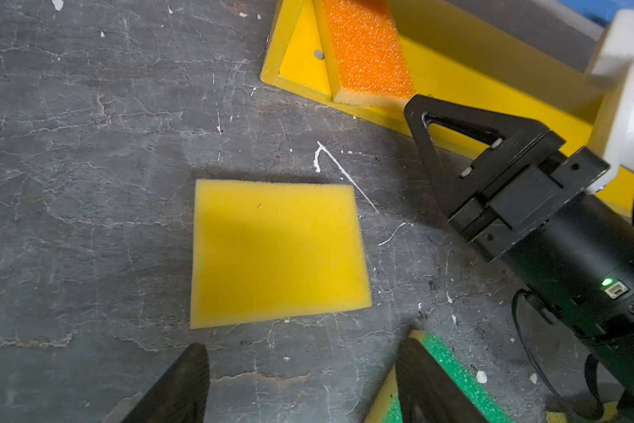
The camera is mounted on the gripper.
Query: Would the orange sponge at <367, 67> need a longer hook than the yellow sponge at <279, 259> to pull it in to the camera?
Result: Yes
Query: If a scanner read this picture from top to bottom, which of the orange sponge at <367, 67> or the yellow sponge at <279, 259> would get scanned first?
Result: The orange sponge
